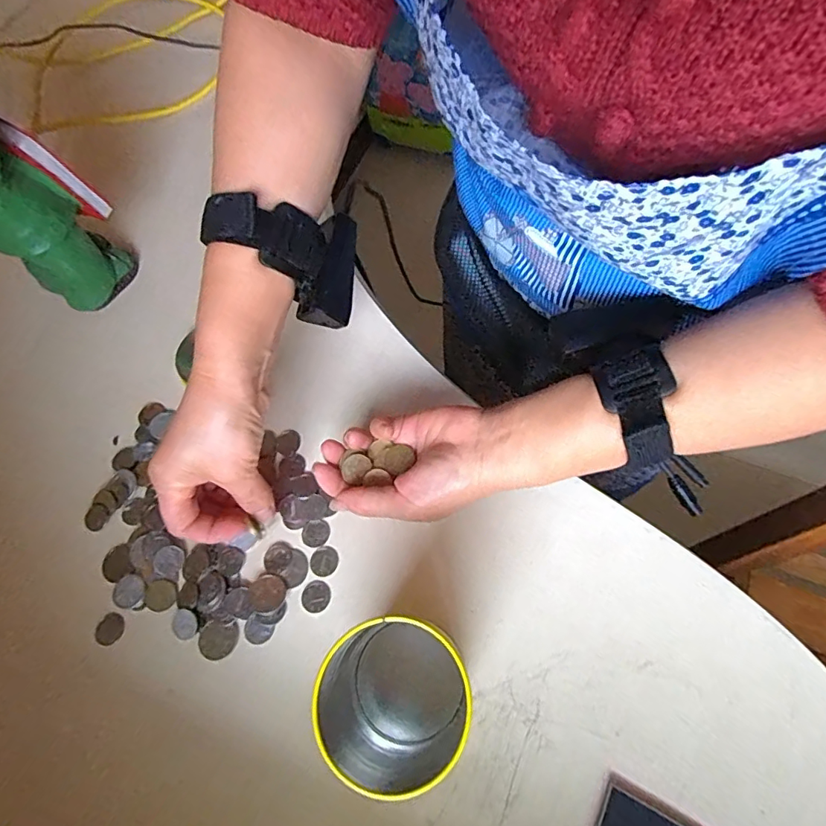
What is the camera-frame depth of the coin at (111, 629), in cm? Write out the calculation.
Edges: (109, 612), (109, 646)
Actual span across the view ≈ 2.2 cm
Apparent span = 646 − 612 = 34 px
Focal length ≈ 500 px
Depth = focal length × actual span ÷ apparent span = 500 × 2.2 ÷ 34 = 32.4 cm
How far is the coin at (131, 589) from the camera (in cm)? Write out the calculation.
Edges: (129, 574), (129, 610)
Actual span across the view ≈ 2.4 cm
Apparent span = 610 − 574 = 36 px
Depth = focal length × actual span ÷ apparent span = 500 × 2.4 ÷ 36 = 33.3 cm
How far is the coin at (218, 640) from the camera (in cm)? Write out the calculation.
Edges: (197, 640), (239, 640)
Actual span across the view ≈ 2.6 cm
Apparent span = 239 − 197 = 42 px
Depth = focal length × actual span ÷ apparent span = 500 × 2.6 ÷ 42 = 31.0 cm
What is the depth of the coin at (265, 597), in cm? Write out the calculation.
Edges: (266, 574), (266, 615)
Actual span across the view ≈ 2.6 cm
Apparent span = 615 − 574 = 41 px
Depth = focal length × actual span ÷ apparent span = 500 × 2.6 ÷ 41 = 31.7 cm
